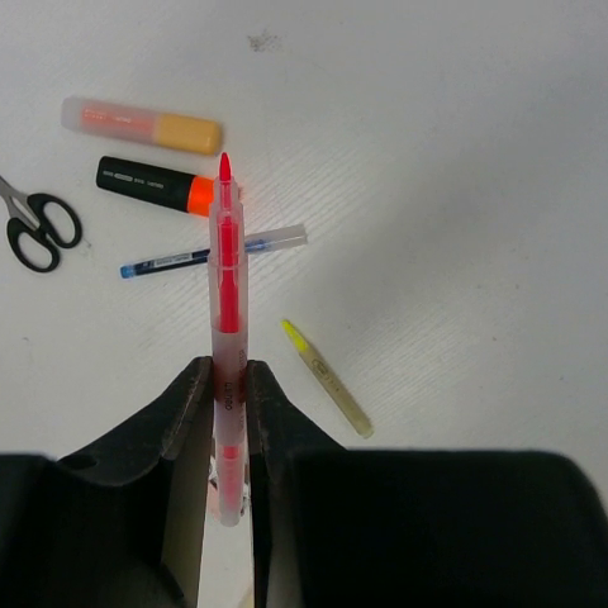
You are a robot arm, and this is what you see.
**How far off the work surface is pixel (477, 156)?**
Roughly 0.0 centimetres

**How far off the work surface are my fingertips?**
Roughly 22.0 centimetres

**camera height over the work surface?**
Roughly 36.3 centimetres

